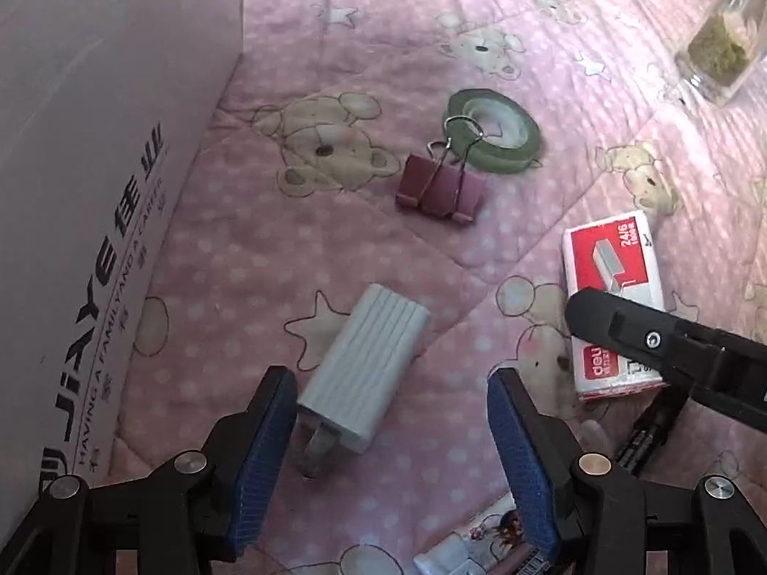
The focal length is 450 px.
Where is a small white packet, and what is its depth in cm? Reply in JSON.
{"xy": [471, 552], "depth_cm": 11.4}
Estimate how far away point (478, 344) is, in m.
0.155
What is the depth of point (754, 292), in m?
0.207
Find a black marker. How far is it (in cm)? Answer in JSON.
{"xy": [647, 435], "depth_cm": 14.0}
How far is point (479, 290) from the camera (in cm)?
16.6
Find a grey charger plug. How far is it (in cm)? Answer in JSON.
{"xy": [363, 377], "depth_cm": 11.5}
